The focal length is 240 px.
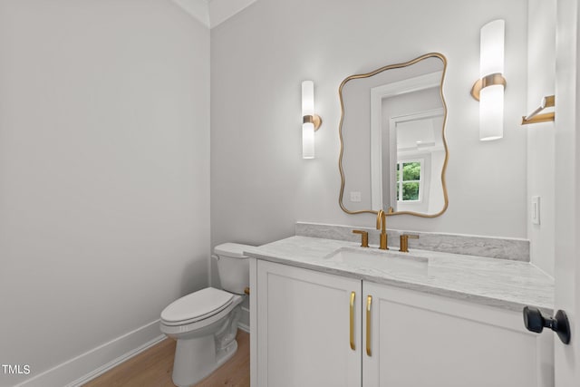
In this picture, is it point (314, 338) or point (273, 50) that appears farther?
point (273, 50)

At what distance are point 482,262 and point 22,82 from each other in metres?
2.46

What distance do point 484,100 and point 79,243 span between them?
2.34m

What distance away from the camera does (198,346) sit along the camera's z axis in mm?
1551

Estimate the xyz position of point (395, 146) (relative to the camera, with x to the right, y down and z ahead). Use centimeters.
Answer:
(61, -27, 140)

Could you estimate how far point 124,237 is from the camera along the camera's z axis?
1724 millimetres

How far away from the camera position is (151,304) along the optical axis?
1.88 meters

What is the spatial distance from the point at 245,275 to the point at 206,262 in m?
0.66

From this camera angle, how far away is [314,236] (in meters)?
1.66

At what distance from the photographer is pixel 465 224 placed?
3.95 feet

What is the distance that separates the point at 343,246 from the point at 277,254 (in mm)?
405

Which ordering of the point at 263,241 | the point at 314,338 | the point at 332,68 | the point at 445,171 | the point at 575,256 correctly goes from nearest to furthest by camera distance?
1. the point at 575,256
2. the point at 314,338
3. the point at 445,171
4. the point at 332,68
5. the point at 263,241

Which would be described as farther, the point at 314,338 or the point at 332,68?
the point at 332,68

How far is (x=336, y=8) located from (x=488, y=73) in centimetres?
103

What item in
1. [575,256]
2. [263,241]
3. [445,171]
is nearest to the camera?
[575,256]

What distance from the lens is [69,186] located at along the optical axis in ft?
4.81

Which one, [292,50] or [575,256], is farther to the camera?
[292,50]

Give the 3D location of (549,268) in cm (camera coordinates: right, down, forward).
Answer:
(93, 27, 86)

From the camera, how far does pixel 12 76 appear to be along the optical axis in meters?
1.26

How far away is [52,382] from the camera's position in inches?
54.2

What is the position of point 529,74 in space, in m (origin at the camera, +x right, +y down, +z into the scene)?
(1.03, -0.51, 1.03)

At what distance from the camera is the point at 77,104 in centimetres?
149

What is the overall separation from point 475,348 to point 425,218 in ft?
2.26
